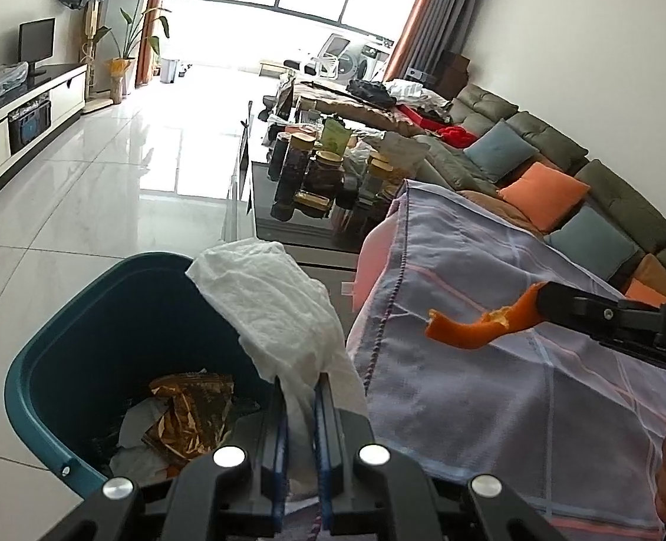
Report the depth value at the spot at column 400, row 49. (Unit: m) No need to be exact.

Around 3.1 m.

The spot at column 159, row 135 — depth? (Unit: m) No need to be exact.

Around 2.0 m.

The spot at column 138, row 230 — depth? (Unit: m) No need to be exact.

Around 1.3 m.

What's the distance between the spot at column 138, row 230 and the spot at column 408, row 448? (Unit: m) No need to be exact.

Around 1.4 m.

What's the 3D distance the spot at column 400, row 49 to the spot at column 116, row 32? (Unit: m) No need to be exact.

Around 2.6 m.

